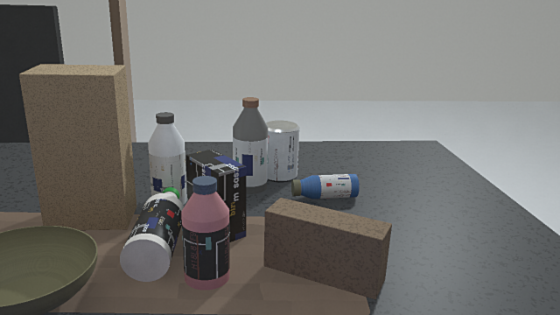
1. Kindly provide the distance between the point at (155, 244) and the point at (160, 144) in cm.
23.0
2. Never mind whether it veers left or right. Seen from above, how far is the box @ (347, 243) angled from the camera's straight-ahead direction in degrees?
65
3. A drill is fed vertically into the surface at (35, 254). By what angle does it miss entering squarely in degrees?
43
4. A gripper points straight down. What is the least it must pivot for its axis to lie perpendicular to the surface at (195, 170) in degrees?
90
